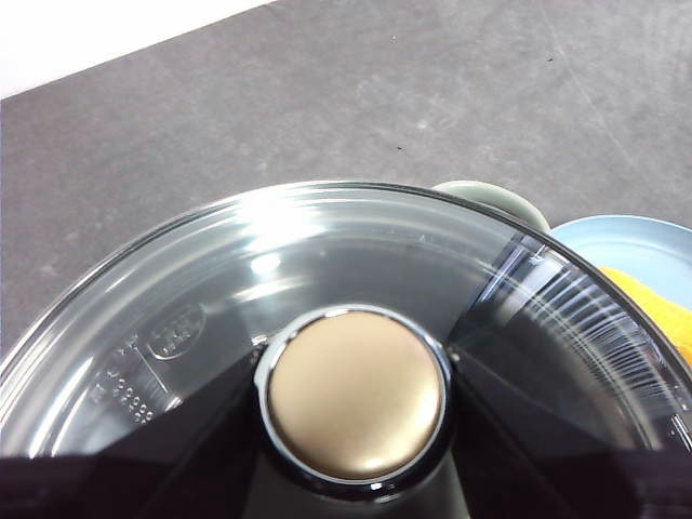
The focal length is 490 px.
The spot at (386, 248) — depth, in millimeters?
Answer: 214 millimeters
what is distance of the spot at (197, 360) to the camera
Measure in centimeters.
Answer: 19.5 centimeters
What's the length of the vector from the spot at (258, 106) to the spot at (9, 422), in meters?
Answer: 0.380 meters
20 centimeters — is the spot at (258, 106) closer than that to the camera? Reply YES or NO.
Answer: NO
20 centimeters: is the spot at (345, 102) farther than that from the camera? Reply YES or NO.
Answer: YES
